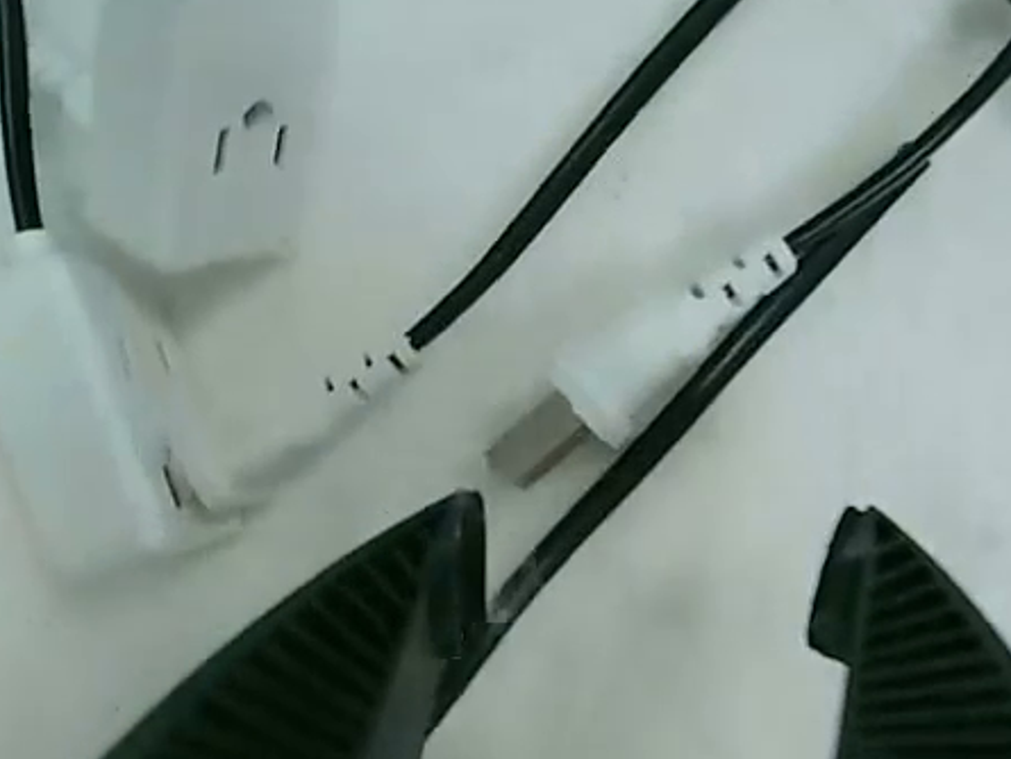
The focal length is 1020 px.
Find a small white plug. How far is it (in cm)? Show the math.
Pixel: (616, 376)
Opposite edges: (512, 481), (739, 254)
Size in pixels = sqrt((739 - 512)**2 + (481 - 254)**2) = 321 px
Actual size ~ 5.0 cm
Distance from the camera = focal length * actual size / size in pixels = 1020 * 5.0 / 321 = 15.9 cm
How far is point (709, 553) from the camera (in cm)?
15.9
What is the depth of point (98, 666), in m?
0.182
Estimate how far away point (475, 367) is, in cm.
16.8
